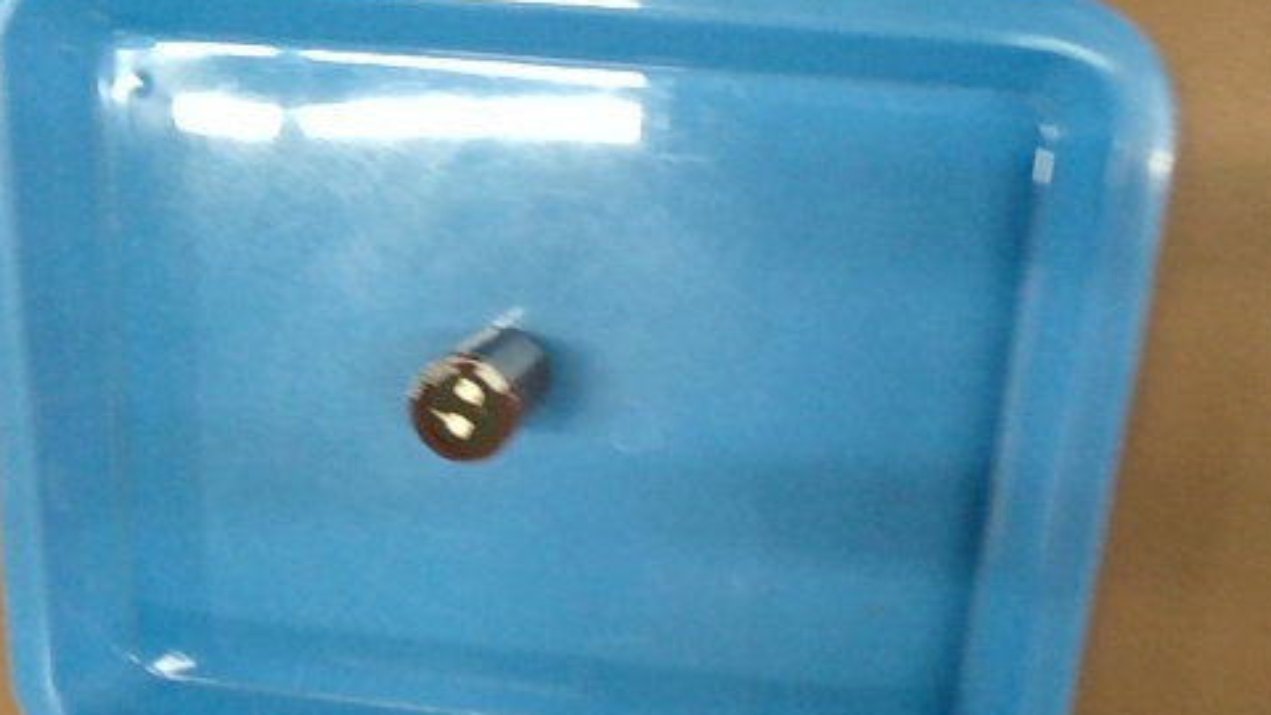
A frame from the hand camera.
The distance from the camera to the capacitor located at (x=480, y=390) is 27.0 cm.
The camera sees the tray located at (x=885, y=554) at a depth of 32.8 cm.
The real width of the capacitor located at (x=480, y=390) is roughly 2.9 cm.
